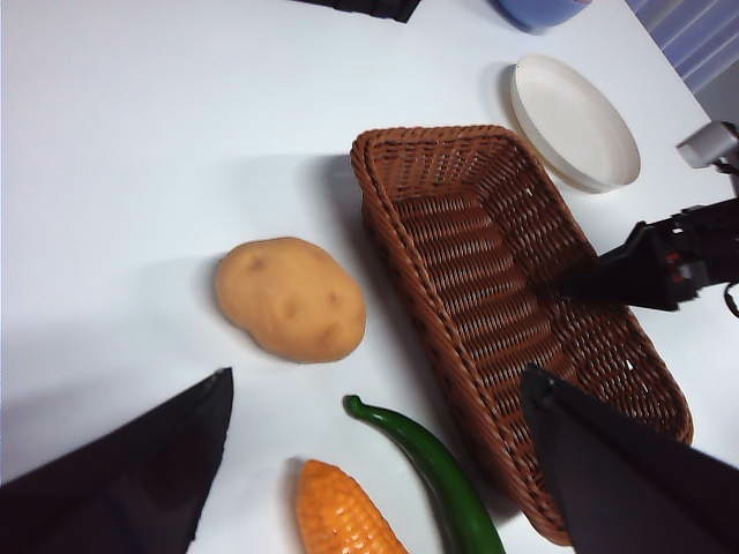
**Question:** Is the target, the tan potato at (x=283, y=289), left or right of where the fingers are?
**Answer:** From what I can see, left.

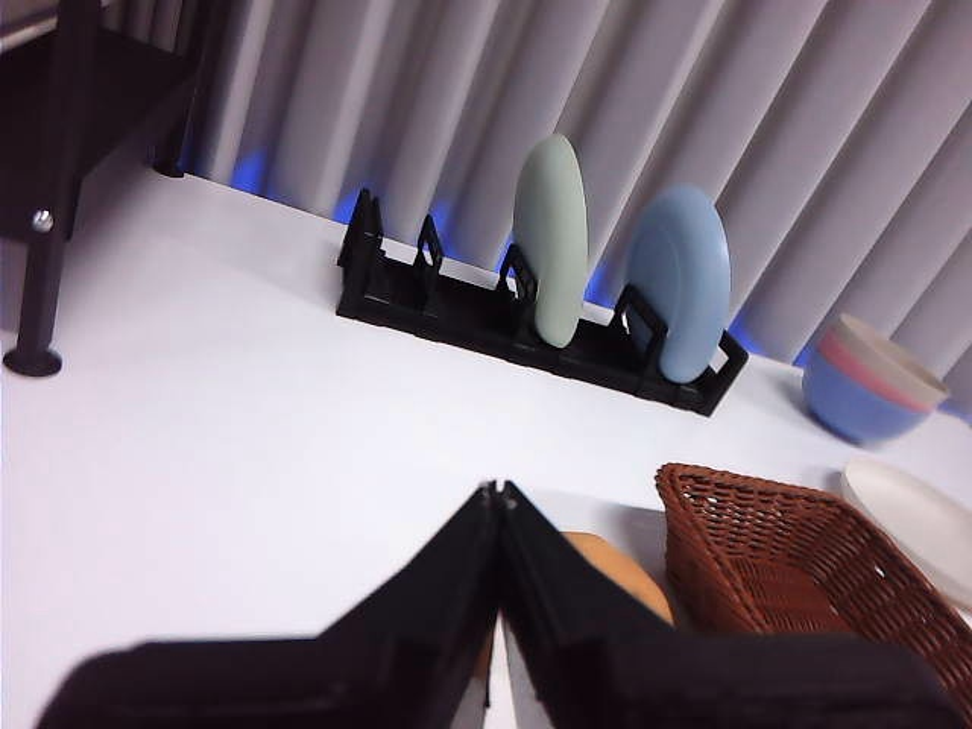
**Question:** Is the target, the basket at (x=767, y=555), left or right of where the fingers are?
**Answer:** From what I can see, right.

